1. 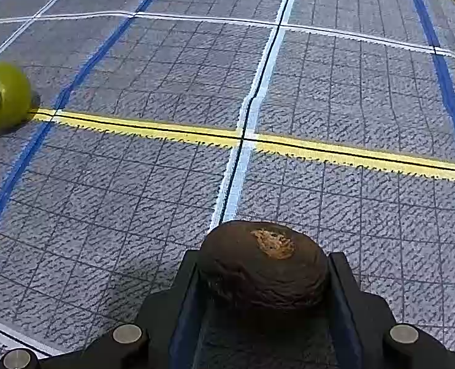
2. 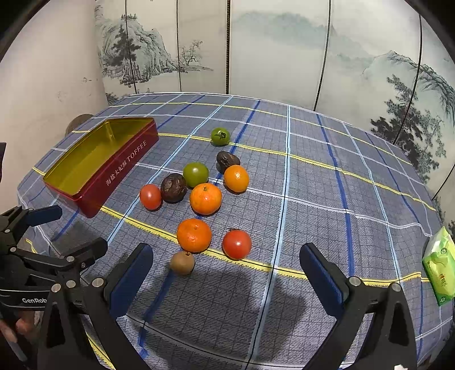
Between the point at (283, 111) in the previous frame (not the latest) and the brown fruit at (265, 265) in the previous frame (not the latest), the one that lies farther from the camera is the point at (283, 111) in the previous frame (not the latest).
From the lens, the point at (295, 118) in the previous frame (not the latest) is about 17.4 cm away.
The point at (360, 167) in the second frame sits 30.8 cm from the camera.
